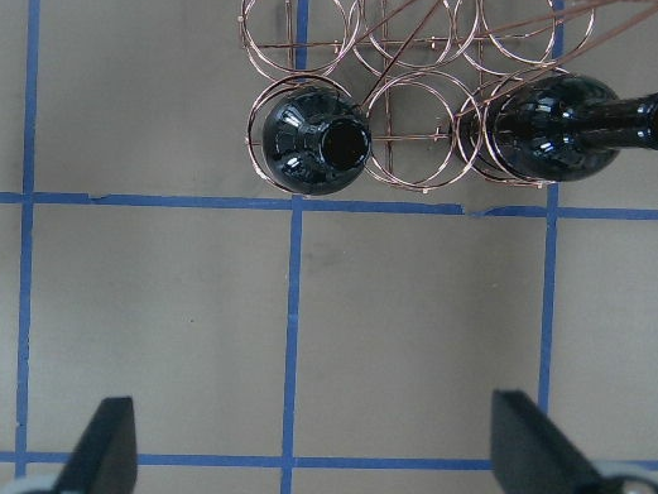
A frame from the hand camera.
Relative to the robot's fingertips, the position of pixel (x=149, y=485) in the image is lower.
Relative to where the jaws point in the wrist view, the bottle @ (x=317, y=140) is 7 centimetres up.
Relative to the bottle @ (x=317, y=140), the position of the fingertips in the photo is lower.
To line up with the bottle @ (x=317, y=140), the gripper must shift right.
